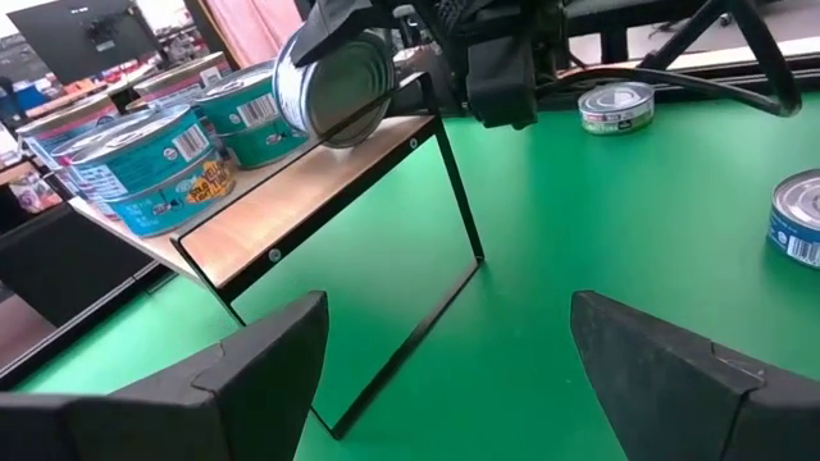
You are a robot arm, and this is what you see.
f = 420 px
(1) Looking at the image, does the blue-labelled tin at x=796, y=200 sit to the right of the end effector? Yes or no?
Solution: yes
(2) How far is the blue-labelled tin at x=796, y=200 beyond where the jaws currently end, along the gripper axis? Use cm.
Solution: The approach depth from the fingertips to the blue-labelled tin at x=796, y=200 is about 17.5 cm.
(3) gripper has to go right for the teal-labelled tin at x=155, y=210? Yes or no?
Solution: no
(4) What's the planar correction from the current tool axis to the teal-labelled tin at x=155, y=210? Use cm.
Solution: Aligning the claw with the teal-labelled tin at x=155, y=210 in the gripper's frame takes 18.8 cm left and 2.6 cm down.
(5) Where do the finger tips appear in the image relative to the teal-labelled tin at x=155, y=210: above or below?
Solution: The finger tips appear below the teal-labelled tin at x=155, y=210 in the image.
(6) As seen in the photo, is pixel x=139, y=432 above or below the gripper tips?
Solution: Pixel x=139, y=432 appears below the gripper tips in the photo.
